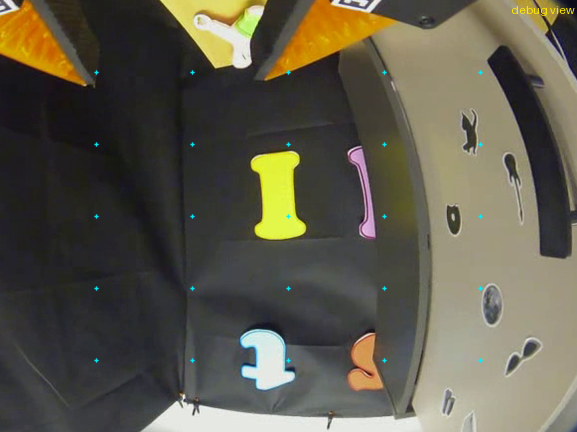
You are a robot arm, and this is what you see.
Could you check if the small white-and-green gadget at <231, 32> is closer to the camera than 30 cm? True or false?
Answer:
false
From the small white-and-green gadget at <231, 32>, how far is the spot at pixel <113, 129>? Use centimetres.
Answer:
About 45.5 cm, straight-line.
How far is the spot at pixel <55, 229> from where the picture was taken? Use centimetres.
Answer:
Looks like 53.2 cm.
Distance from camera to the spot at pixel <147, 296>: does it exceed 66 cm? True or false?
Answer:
true
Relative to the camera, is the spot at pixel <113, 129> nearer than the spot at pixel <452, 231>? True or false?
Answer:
false
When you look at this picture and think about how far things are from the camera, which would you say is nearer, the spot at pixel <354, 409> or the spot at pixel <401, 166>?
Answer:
Closer: the spot at pixel <401, 166>
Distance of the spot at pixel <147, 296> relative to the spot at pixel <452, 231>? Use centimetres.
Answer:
That's roughly 83.7 cm.
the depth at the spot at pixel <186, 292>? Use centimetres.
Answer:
I'd estimate 108.8 cm.
